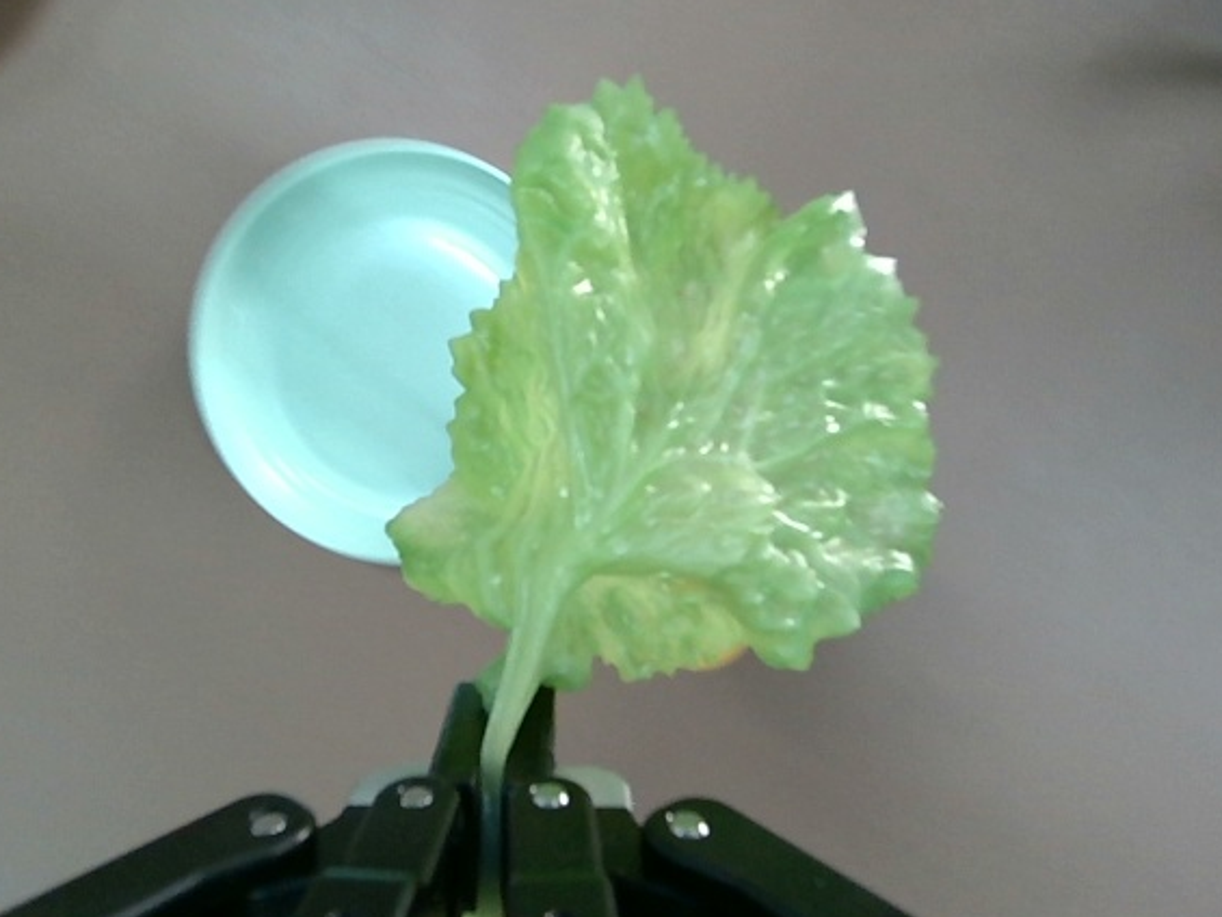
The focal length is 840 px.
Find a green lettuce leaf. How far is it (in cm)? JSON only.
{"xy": [691, 429], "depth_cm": 15.2}
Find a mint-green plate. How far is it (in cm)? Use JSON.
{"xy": [357, 260], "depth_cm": 41.3}
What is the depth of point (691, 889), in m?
0.102
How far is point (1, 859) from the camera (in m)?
0.460
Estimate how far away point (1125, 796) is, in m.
0.417
